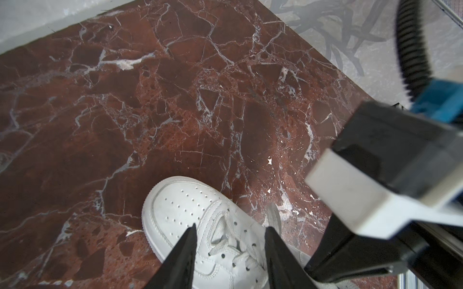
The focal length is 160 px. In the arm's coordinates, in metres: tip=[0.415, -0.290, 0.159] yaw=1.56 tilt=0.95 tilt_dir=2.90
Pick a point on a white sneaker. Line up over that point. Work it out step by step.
White sneaker: pixel (182, 202)
Going straight down, the gripper lands at: (204, 233)
Error right in the picture ≈ -0.024 m
Error up in the picture ≈ 0.028 m
Picture right, in the arm's axes = (cos(yaw), sin(yaw)) = (cos(1.56), sin(1.56)) = (0.011, 1.000)
Picture up, in the arm's axes = (-sin(yaw), cos(yaw)) = (-1.000, 0.011)
Move = error right * picture right + error up * picture up = -0.024 * (0.011, 1.000) + 0.028 * (-1.000, 0.011) = (-0.028, -0.024) m
New position = tip + move = (0.415, -0.290) + (-0.028, -0.024) = (0.387, -0.314) m
Length of the move = sqrt((-0.028)^2 + (-0.024)^2) = 0.037 m
Lined up already (within 0.02 m)? 0.037 >= 0.02, so no
